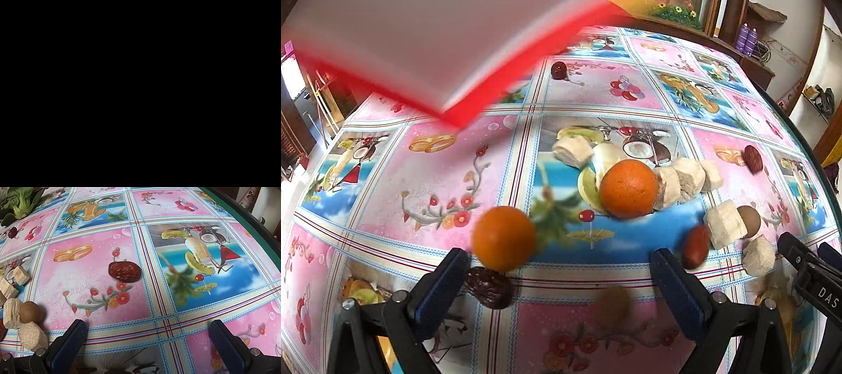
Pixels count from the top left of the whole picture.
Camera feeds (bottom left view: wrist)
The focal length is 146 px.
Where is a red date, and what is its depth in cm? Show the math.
Location: (124, 271)
Edge pixels: (108, 271), (141, 271)
Span in pixels = 141 - 108 = 33 px
Actual span ≈ 3.4 cm
Distance = focal length · actual span / span in pixels = 146 · 3.4 / 33 = 15.0 cm
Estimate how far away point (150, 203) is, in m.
0.238
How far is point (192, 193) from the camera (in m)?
0.282
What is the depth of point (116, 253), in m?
0.161
